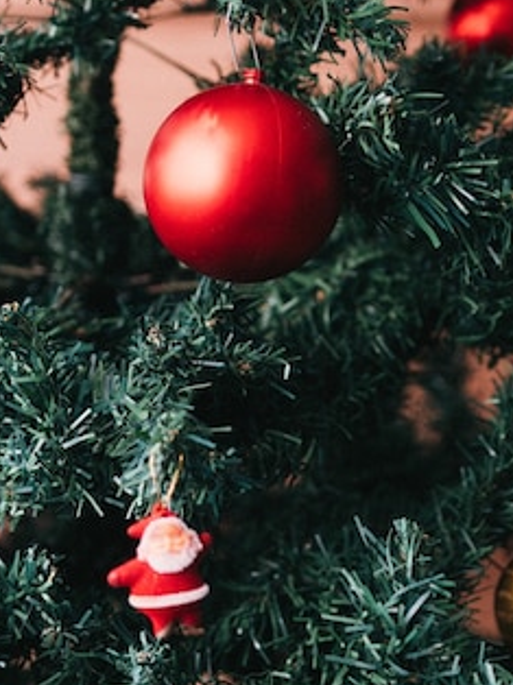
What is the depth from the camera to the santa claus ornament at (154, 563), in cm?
51.6
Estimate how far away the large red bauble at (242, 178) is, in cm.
50.3
